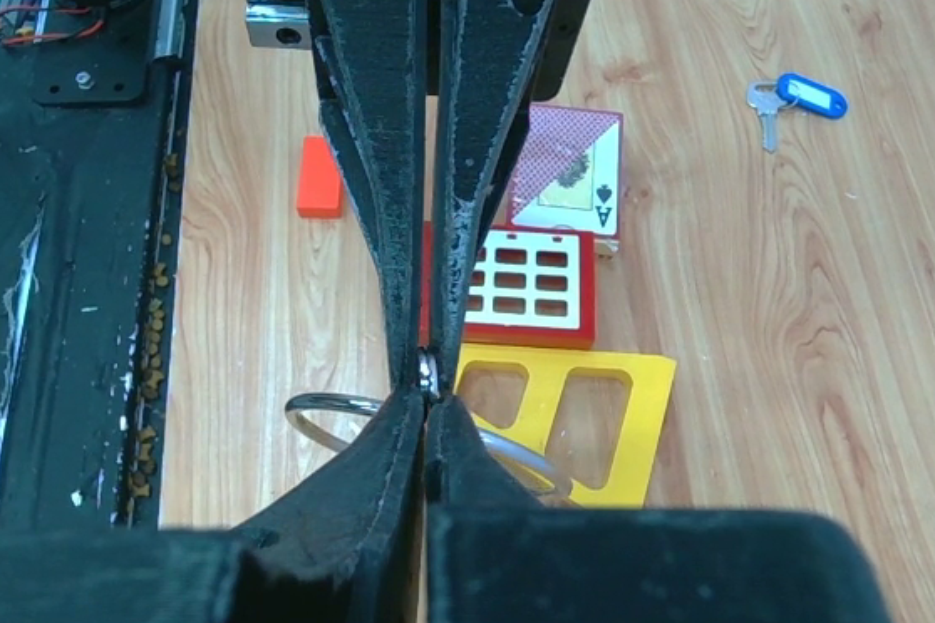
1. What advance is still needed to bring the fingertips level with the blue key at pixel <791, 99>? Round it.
0.33 metres more.
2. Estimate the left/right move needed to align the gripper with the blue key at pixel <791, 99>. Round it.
0.22 metres right.
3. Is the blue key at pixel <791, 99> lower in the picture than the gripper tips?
No.
